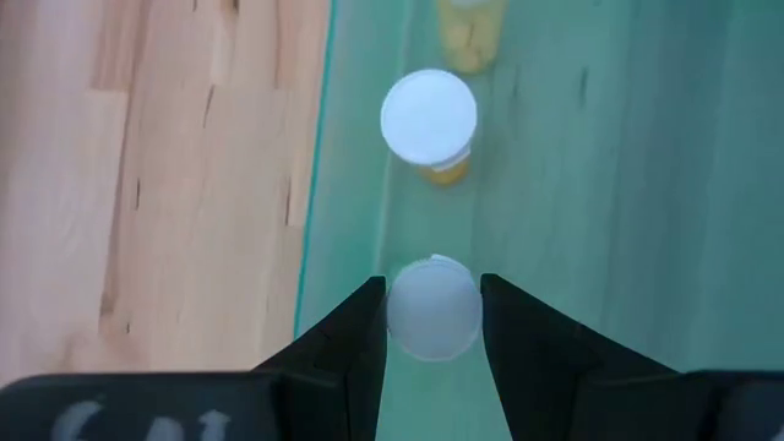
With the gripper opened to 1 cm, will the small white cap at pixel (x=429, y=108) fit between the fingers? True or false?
False
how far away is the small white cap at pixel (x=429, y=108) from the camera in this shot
106 mm
